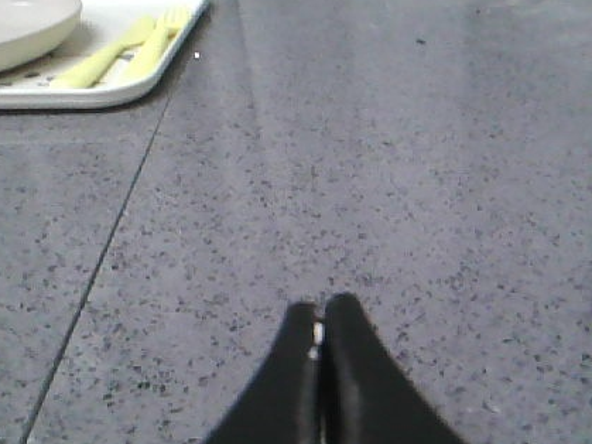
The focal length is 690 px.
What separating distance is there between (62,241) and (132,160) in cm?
7.2

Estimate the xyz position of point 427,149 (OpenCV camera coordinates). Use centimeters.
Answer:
(6.6, -3.7, 34.8)

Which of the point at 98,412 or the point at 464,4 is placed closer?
the point at 98,412

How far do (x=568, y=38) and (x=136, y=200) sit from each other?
13.51 inches

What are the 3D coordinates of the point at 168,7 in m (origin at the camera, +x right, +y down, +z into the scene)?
(-0.110, -0.185, 0.592)

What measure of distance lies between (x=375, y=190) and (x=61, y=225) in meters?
0.136

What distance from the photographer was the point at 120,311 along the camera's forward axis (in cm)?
24.9

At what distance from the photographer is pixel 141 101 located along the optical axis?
41.8 cm

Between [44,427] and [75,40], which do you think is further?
[75,40]

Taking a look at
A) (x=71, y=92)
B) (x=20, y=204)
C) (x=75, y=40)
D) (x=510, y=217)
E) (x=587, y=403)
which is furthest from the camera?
(x=75, y=40)

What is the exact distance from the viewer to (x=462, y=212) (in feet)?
0.969

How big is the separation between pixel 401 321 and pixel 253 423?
0.165m

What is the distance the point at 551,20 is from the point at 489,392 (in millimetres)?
411

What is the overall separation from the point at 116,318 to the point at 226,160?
12.1 cm

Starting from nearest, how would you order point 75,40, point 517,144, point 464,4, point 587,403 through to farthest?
point 587,403 < point 517,144 < point 75,40 < point 464,4

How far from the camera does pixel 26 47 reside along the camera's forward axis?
1.444 feet

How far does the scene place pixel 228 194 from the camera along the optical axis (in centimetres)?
31.6

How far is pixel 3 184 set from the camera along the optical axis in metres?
0.334

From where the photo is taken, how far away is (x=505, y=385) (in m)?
0.212

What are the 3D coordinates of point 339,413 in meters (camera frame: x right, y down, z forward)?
(0.005, 0.022, 0.084)

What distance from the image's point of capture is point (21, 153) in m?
0.362

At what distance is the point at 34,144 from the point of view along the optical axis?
37.0 cm

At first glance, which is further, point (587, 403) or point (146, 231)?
point (146, 231)
